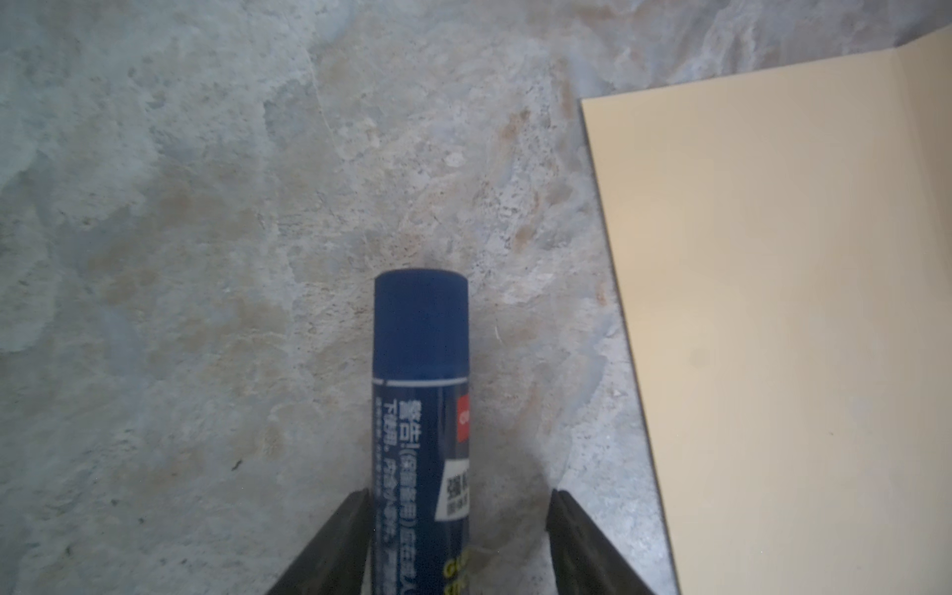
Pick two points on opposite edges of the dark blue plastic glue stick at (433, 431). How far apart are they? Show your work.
Actual span ≈ 2.3 cm
Endpoints: (374, 431), (469, 432)
Span in the image = √((469 - 374)² + (432 - 431)²) = 95 px
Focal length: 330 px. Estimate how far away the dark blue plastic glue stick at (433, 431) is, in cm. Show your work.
Distance = focal length × actual span / span in the image = 330 × 2.3 / 95 = 8.0 cm
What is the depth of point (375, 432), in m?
0.08
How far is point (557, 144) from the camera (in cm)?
10.7
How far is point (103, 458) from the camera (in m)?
0.10
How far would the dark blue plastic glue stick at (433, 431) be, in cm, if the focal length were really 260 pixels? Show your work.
Distance = focal length × actual span / span in the image = 260 × 2.3 / 95 = 6.3 cm
